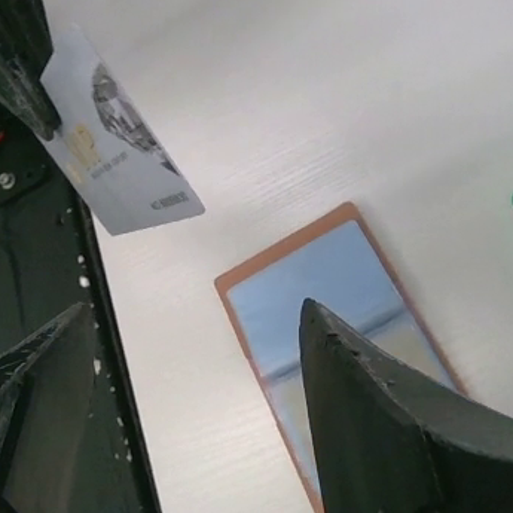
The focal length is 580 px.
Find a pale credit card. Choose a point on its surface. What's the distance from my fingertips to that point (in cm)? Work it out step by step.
Where the fingertips would meet: pixel (197, 317), depth ≈ 14.9 cm
Pale credit card: pixel (104, 147), depth ≈ 16.7 cm
Forward = object depth - fingertip depth = 16.7 - 14.9 = 1.8 cm
Right of the fingertips ≈ -2.7 cm
Down from the fingertips ≈ -4.6 cm
Straight-line distance = sqrt(forward^2 + right^2 + down^2) = sqrt(1.8^2 + (-2.7)^2 + (-4.6)^2) = 5.6 cm
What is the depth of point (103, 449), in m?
0.39
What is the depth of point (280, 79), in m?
0.42
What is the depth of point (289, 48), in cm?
42.7
